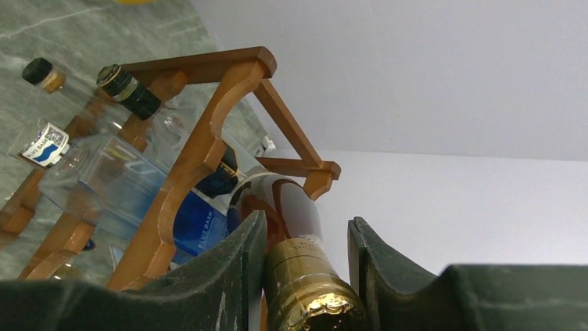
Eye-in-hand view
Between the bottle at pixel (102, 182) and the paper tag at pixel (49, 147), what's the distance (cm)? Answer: about 4.2 cm
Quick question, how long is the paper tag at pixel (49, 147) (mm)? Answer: about 29 mm
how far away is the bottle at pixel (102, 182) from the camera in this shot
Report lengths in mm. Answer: about 268 mm
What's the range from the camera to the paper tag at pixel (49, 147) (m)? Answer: about 0.245 m
